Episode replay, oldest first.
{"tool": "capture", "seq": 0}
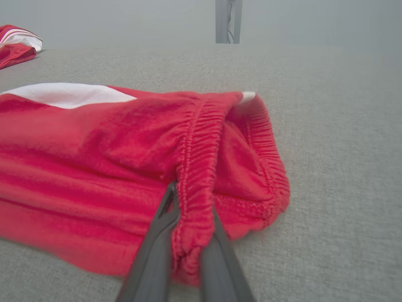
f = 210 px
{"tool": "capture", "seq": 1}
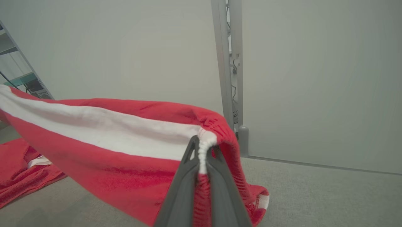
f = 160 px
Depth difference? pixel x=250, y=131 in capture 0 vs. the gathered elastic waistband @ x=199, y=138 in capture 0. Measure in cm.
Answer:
4 centimetres
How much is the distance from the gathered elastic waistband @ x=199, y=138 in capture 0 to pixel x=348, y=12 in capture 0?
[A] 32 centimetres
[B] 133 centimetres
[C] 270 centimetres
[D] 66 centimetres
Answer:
[D]
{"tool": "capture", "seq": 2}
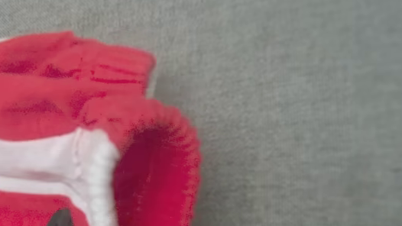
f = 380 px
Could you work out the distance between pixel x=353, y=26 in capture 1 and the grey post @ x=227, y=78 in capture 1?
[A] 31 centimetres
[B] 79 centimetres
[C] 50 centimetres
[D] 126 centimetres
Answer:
[A]
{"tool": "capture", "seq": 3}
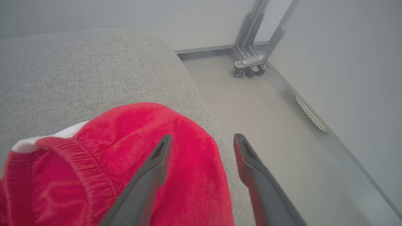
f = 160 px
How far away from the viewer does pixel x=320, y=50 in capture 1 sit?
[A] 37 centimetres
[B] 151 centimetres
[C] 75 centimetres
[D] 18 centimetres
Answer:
[A]
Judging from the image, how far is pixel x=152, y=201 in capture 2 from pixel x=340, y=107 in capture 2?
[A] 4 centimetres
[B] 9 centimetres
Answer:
[A]
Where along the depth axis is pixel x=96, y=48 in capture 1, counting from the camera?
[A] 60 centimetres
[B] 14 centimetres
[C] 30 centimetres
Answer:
[A]
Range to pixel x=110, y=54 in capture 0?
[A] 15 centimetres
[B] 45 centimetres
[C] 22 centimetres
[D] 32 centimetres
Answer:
[D]
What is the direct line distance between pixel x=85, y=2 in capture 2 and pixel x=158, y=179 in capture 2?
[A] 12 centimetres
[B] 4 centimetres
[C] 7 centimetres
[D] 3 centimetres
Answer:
[C]
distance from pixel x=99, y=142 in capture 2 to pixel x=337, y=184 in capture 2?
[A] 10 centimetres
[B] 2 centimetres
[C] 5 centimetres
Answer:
[C]
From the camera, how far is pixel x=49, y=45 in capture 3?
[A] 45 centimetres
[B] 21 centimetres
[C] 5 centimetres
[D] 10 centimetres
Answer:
[B]
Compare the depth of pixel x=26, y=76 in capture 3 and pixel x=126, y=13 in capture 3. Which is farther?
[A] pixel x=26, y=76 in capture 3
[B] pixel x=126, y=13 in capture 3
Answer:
[B]
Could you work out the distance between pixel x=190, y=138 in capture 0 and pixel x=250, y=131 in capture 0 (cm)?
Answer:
6 centimetres
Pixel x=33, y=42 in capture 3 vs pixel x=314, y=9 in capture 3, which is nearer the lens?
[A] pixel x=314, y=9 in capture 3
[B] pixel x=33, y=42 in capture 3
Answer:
[B]
